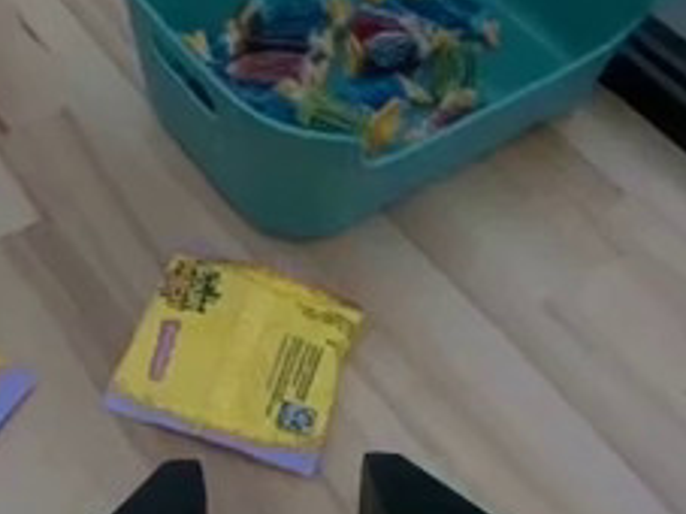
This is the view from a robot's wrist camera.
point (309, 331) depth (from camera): 0.362 metres
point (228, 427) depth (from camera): 0.343 metres
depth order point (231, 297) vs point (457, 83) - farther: point (457, 83)
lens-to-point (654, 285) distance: 0.416 metres
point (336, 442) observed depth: 0.354 metres
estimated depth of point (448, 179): 0.433 metres
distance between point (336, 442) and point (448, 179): 0.135 metres
